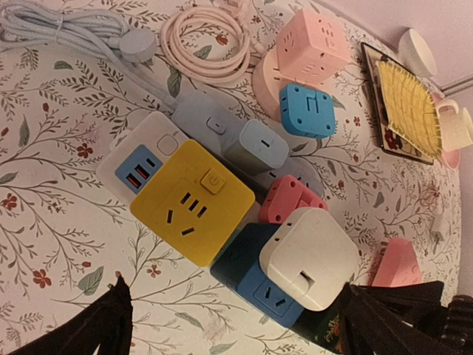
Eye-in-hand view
Operator: If the pink cube located at (314, 44) is struck on the side facing away from the yellow cube located at (194, 200), which way does it get knocked from the camera's view, left or right?
Robot: left
Operator: If a robot used the pink cube located at (314, 44)'s position as its estimate of where the yellow cube located at (194, 200) is, which way would that estimate be off in the image, left or right?
Robot: right
